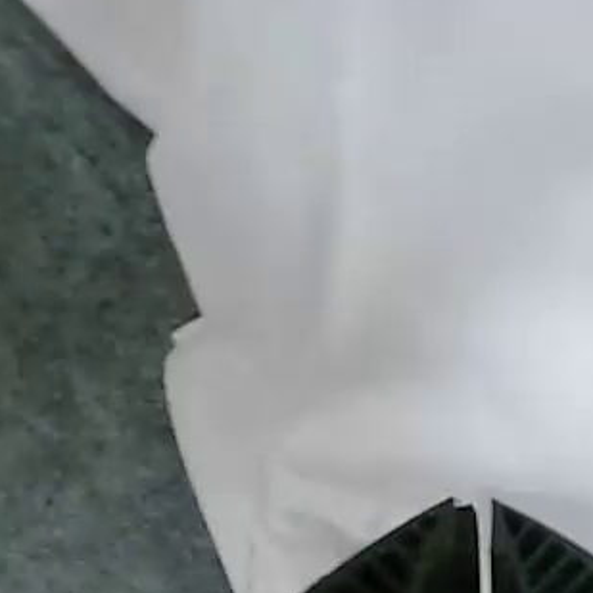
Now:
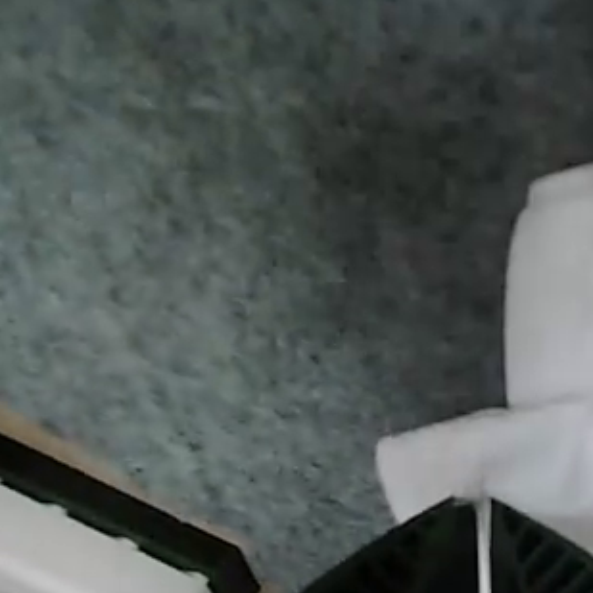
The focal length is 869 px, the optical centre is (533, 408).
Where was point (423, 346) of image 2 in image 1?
[130, 474]
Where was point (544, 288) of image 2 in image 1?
[210, 410]
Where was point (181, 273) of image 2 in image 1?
out of view
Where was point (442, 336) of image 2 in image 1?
[143, 463]
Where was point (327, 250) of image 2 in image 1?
[37, 408]
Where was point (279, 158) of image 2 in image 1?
out of view
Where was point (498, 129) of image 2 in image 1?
[140, 298]
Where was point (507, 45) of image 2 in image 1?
[130, 239]
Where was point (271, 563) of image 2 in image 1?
out of view
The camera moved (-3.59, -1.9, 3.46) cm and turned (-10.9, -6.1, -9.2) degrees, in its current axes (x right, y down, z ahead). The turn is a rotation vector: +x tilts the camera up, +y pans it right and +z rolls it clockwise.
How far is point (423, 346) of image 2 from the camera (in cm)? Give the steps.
Same point in image 1: (130, 474)
Lens distortion: small
With the camera's turn undone = (130, 474) rotated by (10.9, 6.1, 9.2) degrees = (242, 253)
Parallax in x = 242 − 423 = -181 px
Pixels from centre = 242 − 533 = -291 px
Depth = (focal length × move right − pixels from centre × move ahead) ÷ parallax = (869 × (-3.59) − (-291) × 3.46) ÷ (-181) = (-3119.71 − (-1006.86)) ÷ (-181) = -2112.85 ÷ (-181) = 11.7 cm
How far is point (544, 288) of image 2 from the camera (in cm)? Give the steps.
Same point in image 1: (210, 410)
Lens distortion: small
With the camera's turn undone = (210, 410) rotated by (10.9, 6.1, 9.2) degrees = (322, 202)
Parallax in x = 322 − 544 = -222 px
Pixels from centre = 322 − 533 = -211 px
Depth = (focal length × move right − pixels from centre × move ahead) ÷ parallax = (869 × (-3.59) − (-211) × 3.46) ÷ (-222) = (-3119.71 − (-730.06)) ÷ (-222) = -2389.65 ÷ (-222) = 10.8 cm
